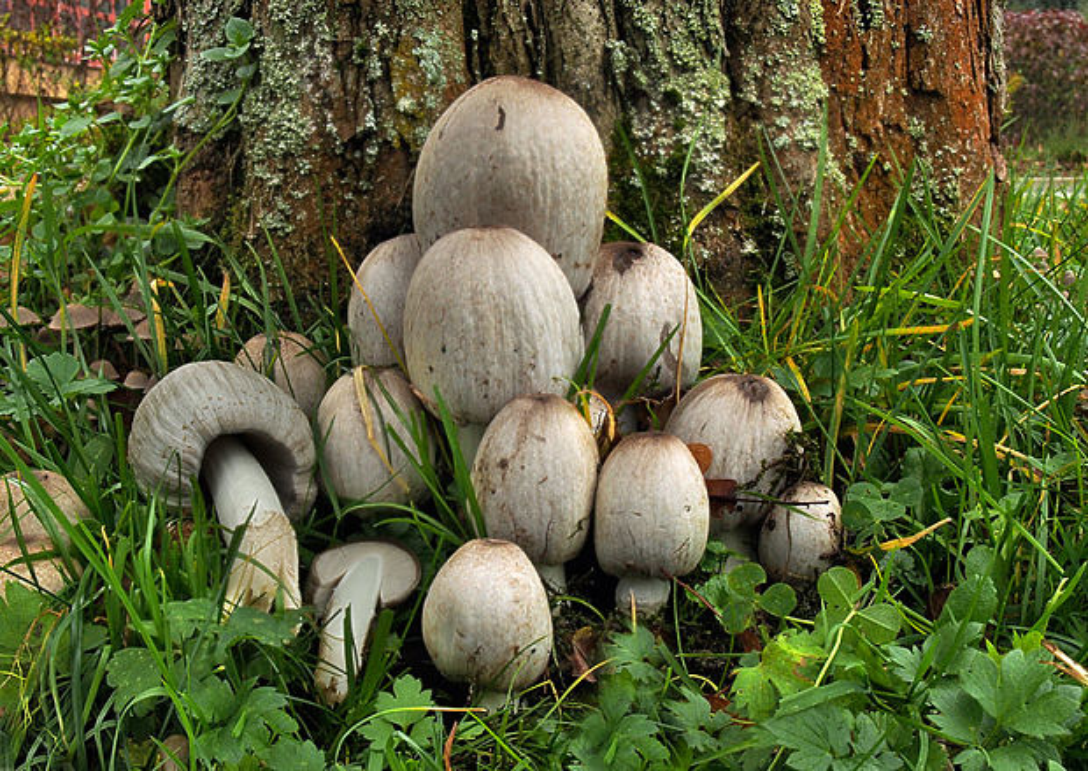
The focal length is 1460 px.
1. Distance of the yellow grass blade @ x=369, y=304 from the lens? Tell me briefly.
Maybe 527 millimetres.
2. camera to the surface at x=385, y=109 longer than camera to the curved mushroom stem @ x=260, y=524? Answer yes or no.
yes
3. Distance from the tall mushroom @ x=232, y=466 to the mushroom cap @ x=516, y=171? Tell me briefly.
It comes to 141 millimetres.
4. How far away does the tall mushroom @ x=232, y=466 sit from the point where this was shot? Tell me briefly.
It's about 505 millimetres away.
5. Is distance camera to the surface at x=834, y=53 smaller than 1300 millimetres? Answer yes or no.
yes
